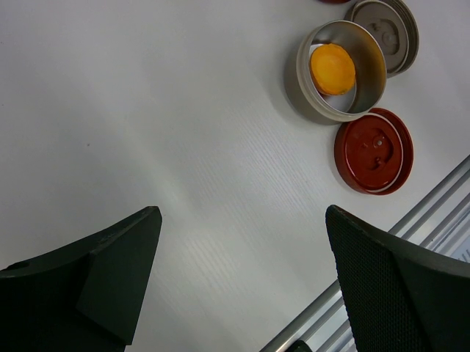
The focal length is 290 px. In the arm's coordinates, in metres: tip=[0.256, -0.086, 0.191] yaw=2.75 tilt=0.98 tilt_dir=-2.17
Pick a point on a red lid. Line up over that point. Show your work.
Red lid: pixel (372, 144)
Spot straight below the gripper: (197, 206)
Error right in the image ≈ 0.237 m
Error up in the image ≈ 0.082 m
Image right, in the arm's axes = (cos(yaw), sin(yaw)) = (cos(2.75), sin(2.75)) = (-0.924, 0.382)
Image up, in the arm's axes = (-sin(yaw), cos(yaw)) = (-0.382, -0.924)
Move = error right * image right + error up * image up = 0.237 * (-0.924, 0.382) + 0.082 * (-0.382, -0.924) = (-0.250, 0.015) m
Target = tip + move = (0.256, -0.086) + (-0.250, 0.015) = (0.006, -0.071) m
Distance to move = sqrt((-0.250)^2 + 0.015^2) = 0.250 m
Lined up already (within 0.02 m)? 0.250 >= 0.02, so no
